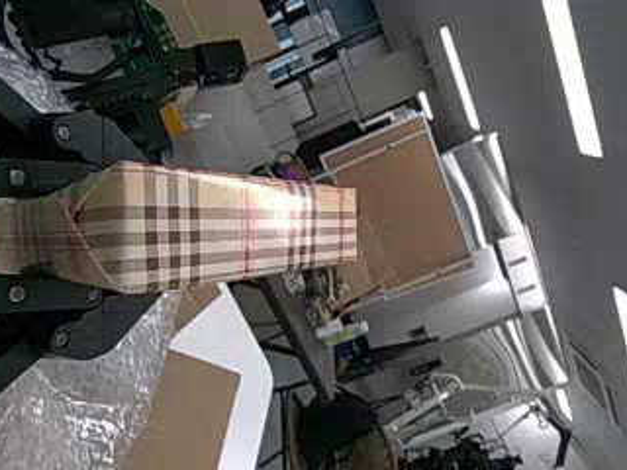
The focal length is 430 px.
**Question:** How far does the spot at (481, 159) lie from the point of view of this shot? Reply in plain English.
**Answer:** Looks like 14.8 feet.

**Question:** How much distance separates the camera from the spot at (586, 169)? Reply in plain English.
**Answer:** Roughly 9.5 feet from the viewpoint.

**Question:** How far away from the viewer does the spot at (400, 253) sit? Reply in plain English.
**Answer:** Maybe 11.5 feet.

